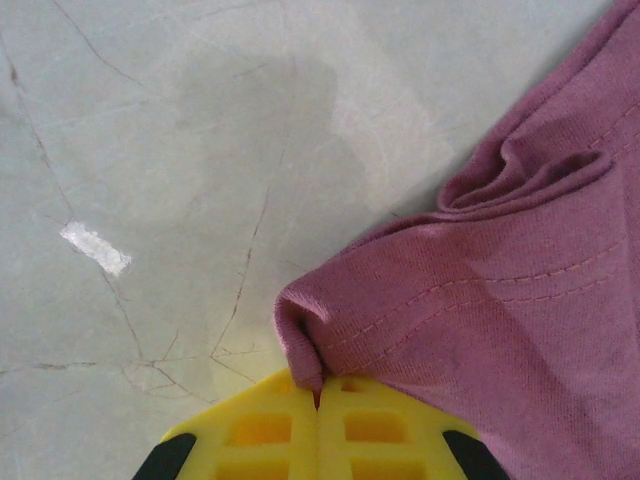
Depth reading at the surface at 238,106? 7.4 cm
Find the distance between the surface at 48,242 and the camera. 7.7 cm
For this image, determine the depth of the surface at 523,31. 7.7 cm
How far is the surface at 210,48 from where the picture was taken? 7.1 cm
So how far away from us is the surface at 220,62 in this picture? 7.2 cm
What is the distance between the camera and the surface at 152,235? 7.9 cm
